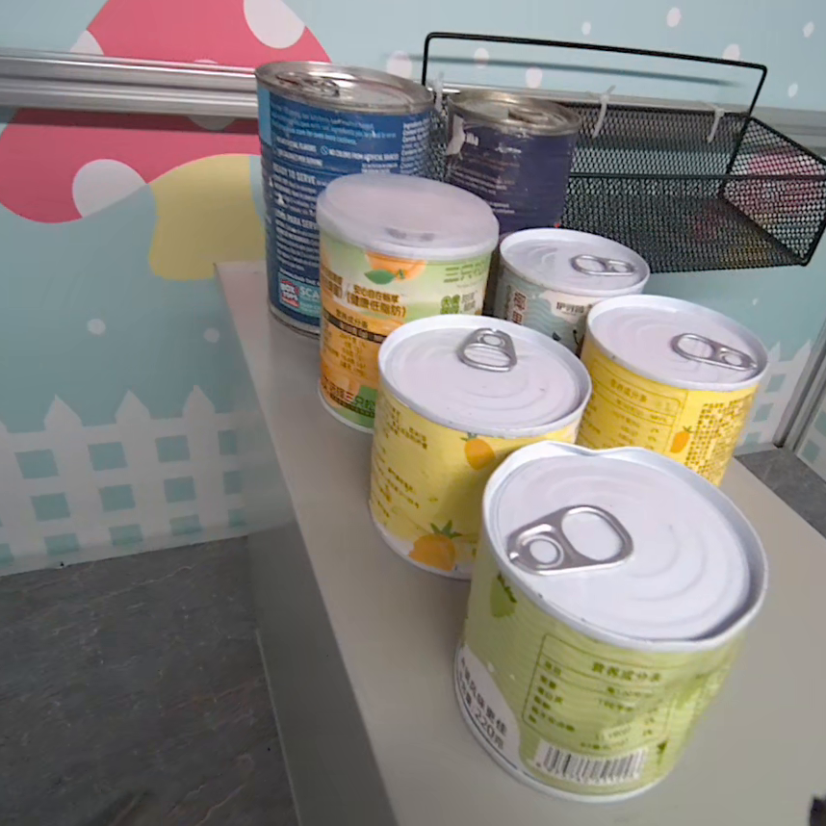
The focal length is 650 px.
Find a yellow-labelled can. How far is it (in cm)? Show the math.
Pixel: (486, 391)
Edge pixels: (376, 526), (525, 327)
Size in the image = √((525 - 376)² + (526 - 327)²) = 249 px
True size ≈ 9.2 cm
Distance from the camera = focal length · true size / size in the image = 650 · 9.2 / 249 = 24.0 cm
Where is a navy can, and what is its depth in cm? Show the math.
Pixel: (512, 138)
Edge pixels: (445, 151), (568, 175)
Size in the image = √((568 - 445)² + (175 - 151)²) = 125 px
True size ≈ 6.7 cm
Distance from the camera = focal length · true size / size in the image = 650 · 6.7 / 125 = 34.8 cm
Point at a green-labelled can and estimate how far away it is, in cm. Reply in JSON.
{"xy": [621, 563], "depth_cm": 16.1}
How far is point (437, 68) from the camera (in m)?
0.57
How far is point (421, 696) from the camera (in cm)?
19.5
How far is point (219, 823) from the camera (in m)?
0.49
